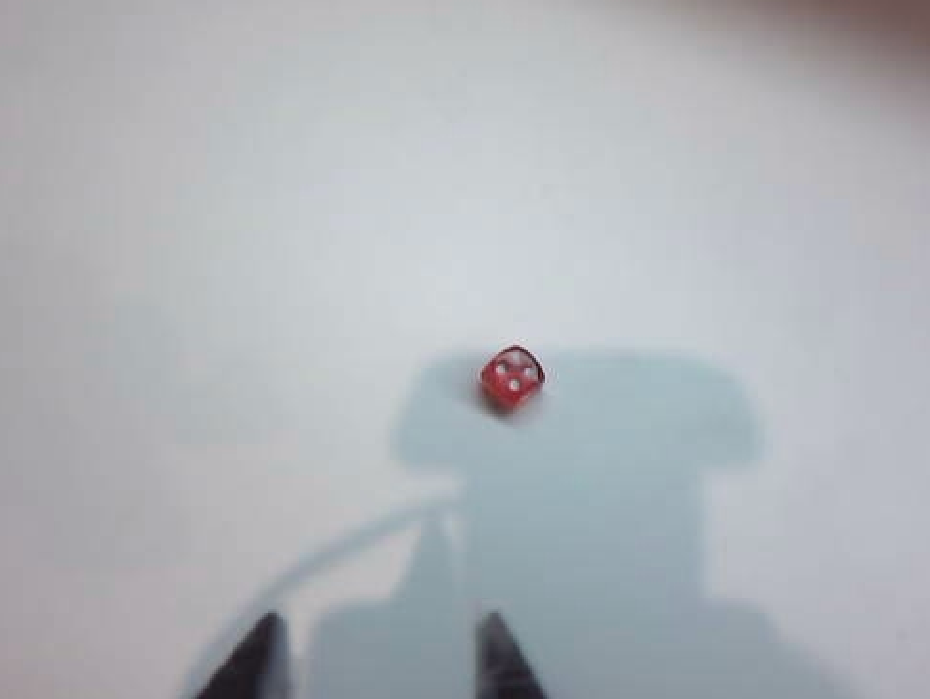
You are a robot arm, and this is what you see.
| the tiny red die at <509, 376> sideways correction | right: 0.018m |
| fingertips to the tiny red die at <509, 376> along approach axis | 0.103m |
